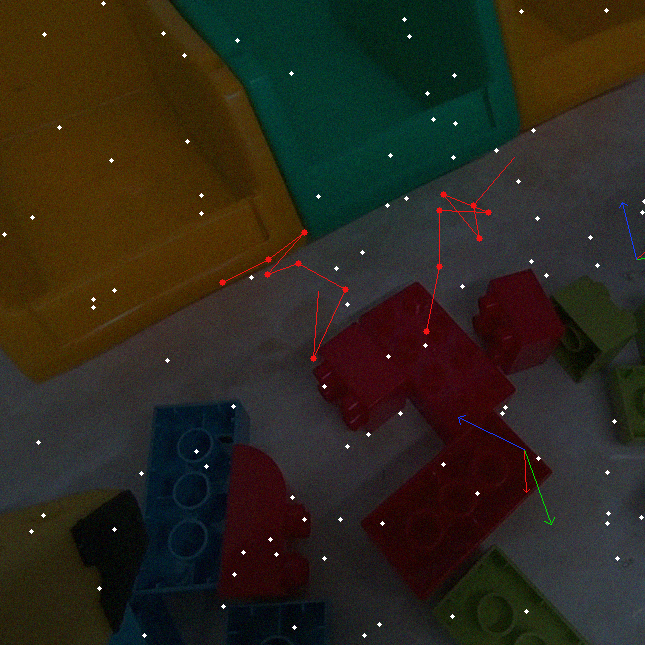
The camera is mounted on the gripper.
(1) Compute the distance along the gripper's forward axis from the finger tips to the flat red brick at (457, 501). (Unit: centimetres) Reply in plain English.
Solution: 7.2 centimeters or so.
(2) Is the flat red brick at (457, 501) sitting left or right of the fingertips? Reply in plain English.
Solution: Hmm, right.
